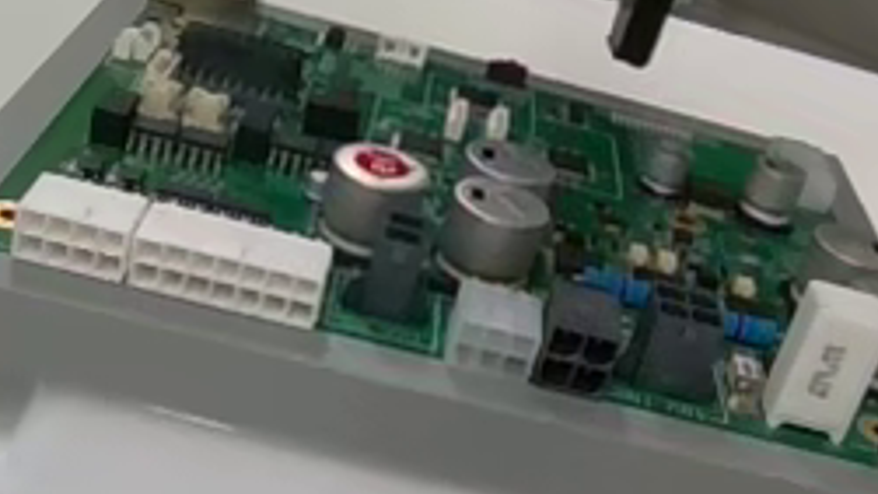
If you tore the picture into two strips with a vertical tear separating the white connector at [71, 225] from the white block at [830, 359], which strip would the white connector be on, the right or left strip?

left

If the photo were rotated 180 degrees, which side of the white connector would the white block at [830, 359] be on, right or left?

left

After applying np.flipud to the image, which would appear lower, the white connector or the white block at [830, 359]?

the white connector

If pixels are streamed from the bottom row upward, does the white connector arrive after the white block at [830, 359]?

yes

